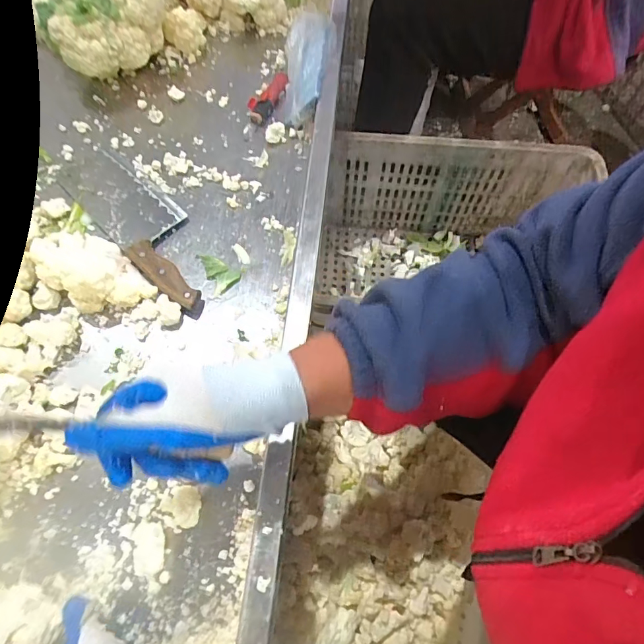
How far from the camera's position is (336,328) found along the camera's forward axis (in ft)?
1.08

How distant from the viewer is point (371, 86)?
3.207 ft

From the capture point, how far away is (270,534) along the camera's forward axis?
1.296 feet

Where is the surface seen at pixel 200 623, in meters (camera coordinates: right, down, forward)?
(-0.111, 0.277, 0.413)

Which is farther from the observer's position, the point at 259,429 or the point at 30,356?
the point at 30,356

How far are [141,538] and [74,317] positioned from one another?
0.902 ft

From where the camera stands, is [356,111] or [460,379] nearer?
[460,379]

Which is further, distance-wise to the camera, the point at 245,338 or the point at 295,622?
the point at 295,622

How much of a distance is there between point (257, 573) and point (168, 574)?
10.8 cm

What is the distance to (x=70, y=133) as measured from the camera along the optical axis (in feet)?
2.35

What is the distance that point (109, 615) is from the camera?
1.369 feet

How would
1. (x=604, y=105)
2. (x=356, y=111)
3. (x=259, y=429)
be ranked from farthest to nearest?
(x=604, y=105) > (x=356, y=111) > (x=259, y=429)

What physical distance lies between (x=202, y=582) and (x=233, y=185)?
488 millimetres

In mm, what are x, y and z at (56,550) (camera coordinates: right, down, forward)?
(-263, 226, 445)

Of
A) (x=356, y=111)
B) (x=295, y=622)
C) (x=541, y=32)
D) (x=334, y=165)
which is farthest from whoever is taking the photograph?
(x=356, y=111)

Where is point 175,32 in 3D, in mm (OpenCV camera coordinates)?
(-246, -485, 751)

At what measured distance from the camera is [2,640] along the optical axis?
357mm

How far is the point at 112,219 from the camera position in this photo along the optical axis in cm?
61.3

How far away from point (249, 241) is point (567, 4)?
64.9 centimetres

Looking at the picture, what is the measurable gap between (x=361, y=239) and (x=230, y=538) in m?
0.78

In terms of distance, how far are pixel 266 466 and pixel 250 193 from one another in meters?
0.39

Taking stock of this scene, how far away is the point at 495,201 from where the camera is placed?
0.97 metres

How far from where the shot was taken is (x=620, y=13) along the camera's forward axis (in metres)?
0.79
